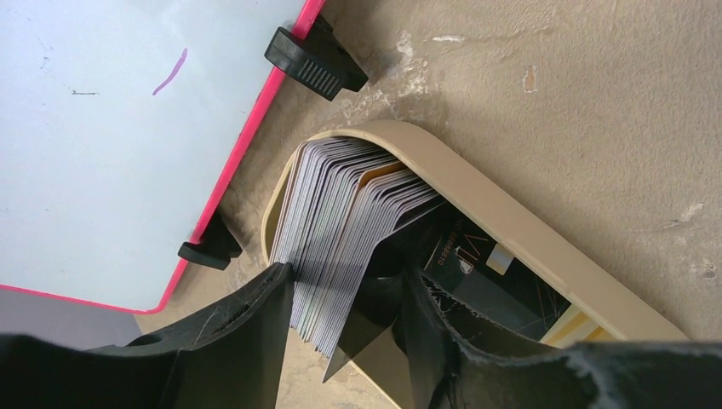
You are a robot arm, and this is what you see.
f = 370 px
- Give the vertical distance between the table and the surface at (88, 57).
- It's 0.074 meters up.
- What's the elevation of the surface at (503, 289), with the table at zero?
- Its height is 0.019 meters.
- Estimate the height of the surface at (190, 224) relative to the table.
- Its height is 0.031 meters.
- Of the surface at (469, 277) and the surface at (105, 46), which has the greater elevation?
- The surface at (105, 46) is higher.
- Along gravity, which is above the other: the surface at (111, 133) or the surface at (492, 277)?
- The surface at (111, 133) is higher.
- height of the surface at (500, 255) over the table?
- It's 0.017 meters up.
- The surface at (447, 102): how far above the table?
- It's 0.000 meters up.
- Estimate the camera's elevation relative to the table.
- It's 0.155 meters up.
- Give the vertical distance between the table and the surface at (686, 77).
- It's 0.000 meters up.
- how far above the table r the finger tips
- I'd estimate 0.048 meters.
